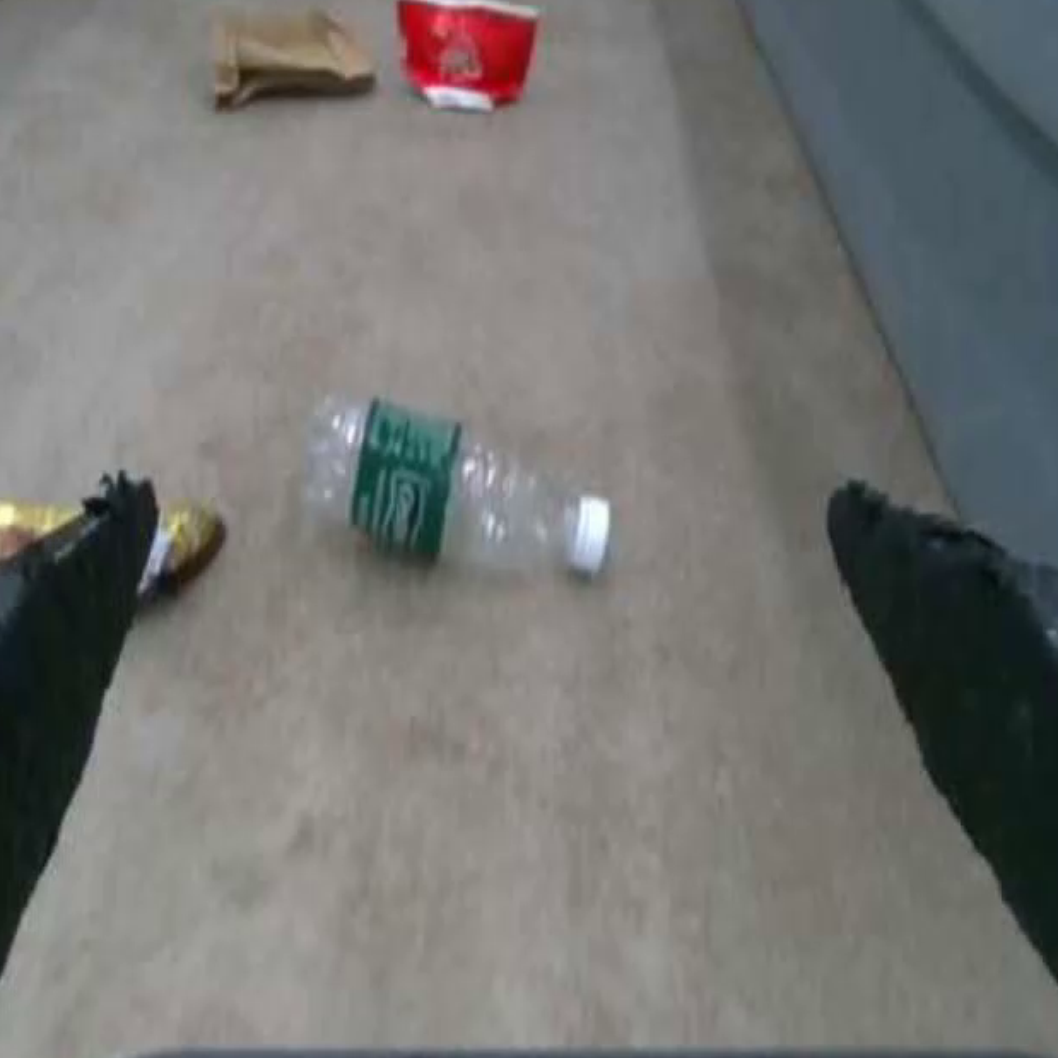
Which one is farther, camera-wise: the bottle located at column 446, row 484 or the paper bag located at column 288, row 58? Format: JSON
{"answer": "paper bag"}
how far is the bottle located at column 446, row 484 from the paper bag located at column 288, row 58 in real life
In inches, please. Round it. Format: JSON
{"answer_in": 25}
